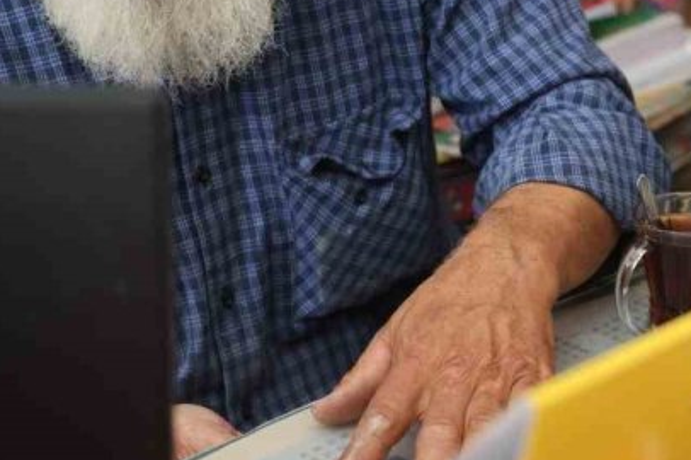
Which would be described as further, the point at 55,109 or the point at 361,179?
the point at 361,179

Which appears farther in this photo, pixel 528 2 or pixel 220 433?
pixel 528 2

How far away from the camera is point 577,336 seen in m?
1.44

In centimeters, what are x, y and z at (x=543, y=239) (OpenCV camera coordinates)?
(18, 1, 147)

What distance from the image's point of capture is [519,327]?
1347 millimetres

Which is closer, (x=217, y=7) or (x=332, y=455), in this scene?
(x=332, y=455)

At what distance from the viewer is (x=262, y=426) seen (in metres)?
1.33

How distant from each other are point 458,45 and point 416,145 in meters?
0.14

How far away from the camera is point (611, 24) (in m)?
3.07

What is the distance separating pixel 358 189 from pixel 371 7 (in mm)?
204

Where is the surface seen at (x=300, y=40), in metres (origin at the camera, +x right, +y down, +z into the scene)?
(-0.05, -0.21, 1.77)

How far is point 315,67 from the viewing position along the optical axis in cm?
178

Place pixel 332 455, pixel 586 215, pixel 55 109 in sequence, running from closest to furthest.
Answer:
pixel 55 109 < pixel 332 455 < pixel 586 215

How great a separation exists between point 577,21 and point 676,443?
1.14 m

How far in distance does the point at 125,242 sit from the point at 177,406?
0.87m

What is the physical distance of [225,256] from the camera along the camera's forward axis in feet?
5.72

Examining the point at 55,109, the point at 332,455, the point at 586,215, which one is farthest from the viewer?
the point at 586,215

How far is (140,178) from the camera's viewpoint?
66cm

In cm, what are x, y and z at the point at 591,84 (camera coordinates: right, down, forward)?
(26, -16, 169)

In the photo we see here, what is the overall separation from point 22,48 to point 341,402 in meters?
0.63

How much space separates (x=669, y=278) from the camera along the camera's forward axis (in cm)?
127

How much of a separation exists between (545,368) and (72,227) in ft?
2.31

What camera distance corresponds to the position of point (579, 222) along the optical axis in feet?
5.02
